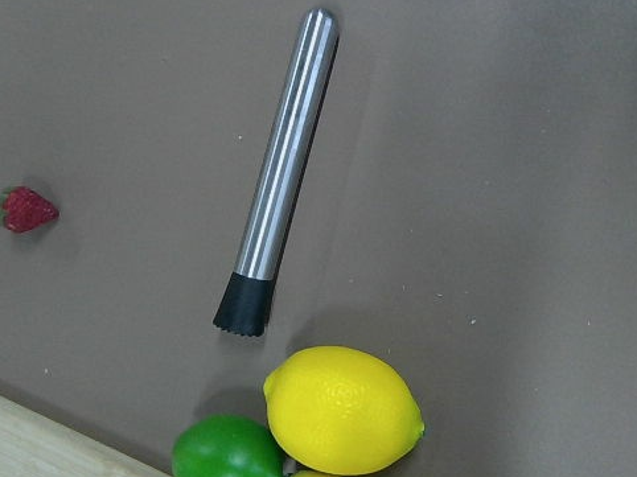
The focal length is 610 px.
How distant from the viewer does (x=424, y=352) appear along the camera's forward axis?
1.212 feet

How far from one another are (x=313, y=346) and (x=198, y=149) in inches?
6.09

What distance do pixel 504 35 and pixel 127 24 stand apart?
0.26 m

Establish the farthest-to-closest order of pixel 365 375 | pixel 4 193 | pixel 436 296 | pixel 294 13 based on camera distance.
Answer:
1. pixel 4 193
2. pixel 294 13
3. pixel 436 296
4. pixel 365 375

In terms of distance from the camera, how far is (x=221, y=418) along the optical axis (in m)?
0.38

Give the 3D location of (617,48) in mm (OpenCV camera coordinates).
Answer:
(171, -109, 336)

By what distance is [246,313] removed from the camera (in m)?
0.38

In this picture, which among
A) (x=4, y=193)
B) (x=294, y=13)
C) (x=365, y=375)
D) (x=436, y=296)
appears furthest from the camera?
(x=4, y=193)

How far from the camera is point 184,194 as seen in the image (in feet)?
1.37

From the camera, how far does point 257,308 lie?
381mm

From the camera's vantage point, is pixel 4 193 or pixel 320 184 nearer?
pixel 320 184

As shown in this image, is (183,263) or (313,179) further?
(183,263)

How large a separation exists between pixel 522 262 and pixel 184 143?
23.3 cm

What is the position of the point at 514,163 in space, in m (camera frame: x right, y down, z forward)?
(0.116, -0.044, 0.353)

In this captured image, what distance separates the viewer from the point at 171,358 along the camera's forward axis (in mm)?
419

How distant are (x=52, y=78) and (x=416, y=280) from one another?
30.1 cm

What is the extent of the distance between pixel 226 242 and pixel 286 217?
0.05 meters

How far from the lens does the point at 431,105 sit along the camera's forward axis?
0.37 meters

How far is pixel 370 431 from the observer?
0.33m

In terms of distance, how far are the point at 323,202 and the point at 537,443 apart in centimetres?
19.0

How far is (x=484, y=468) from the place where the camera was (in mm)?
359

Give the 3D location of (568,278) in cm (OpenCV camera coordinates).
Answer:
(14.3, 2.3, 34.5)
